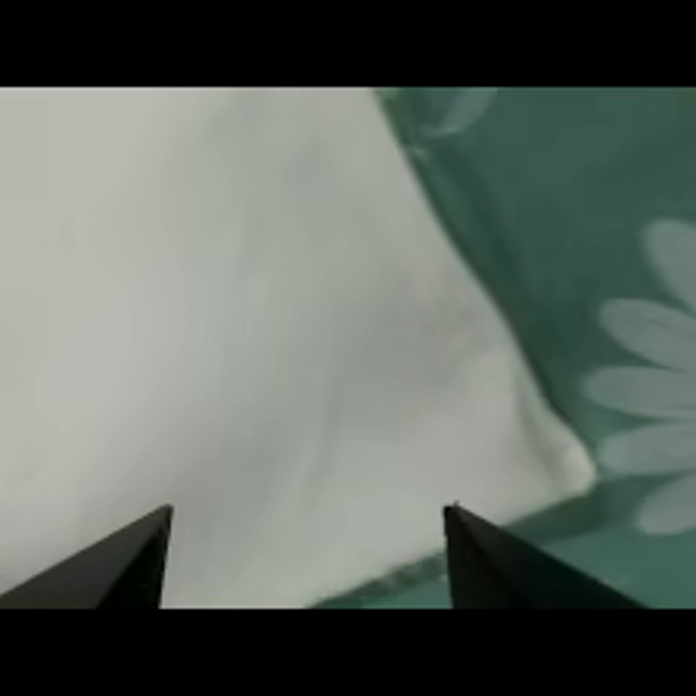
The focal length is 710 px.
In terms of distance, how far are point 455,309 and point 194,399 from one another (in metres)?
0.16

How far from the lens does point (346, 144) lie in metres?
0.24

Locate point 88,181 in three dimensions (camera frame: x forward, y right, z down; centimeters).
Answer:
(35.2, -10.5, -10.2)

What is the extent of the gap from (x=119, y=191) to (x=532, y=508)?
9.18 inches

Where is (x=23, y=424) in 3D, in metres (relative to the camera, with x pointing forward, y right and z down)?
(0.461, -0.180, 0.023)

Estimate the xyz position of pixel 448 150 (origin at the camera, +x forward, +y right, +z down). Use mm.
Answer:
(209, 43, -69)

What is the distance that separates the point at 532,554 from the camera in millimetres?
158

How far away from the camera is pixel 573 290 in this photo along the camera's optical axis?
0.639 ft

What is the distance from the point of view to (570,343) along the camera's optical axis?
0.20 meters

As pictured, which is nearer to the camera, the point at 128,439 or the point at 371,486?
the point at 371,486

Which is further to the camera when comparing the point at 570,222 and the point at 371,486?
the point at 371,486

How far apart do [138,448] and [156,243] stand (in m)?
0.12

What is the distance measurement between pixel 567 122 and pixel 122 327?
249mm

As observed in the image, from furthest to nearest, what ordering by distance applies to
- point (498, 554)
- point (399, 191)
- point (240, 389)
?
point (240, 389), point (399, 191), point (498, 554)

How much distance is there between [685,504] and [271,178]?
0.570 ft

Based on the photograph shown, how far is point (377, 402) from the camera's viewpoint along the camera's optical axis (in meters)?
0.26

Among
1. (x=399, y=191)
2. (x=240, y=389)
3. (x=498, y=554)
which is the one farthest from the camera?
(x=240, y=389)

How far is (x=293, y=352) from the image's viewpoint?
284 millimetres

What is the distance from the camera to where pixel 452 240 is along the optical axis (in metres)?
0.22

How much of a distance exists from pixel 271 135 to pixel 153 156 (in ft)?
0.24

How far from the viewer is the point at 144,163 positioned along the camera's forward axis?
31.6cm

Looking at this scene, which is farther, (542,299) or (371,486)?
(371,486)

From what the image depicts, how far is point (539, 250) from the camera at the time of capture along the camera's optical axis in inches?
7.81
